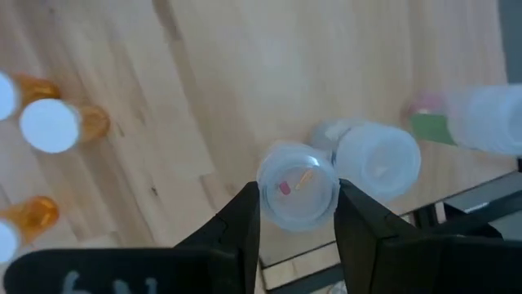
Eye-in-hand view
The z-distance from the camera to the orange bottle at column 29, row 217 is 10.1 inches.
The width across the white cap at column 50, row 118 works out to 1.9 inches.
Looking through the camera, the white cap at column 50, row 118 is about 8.6 inches away.
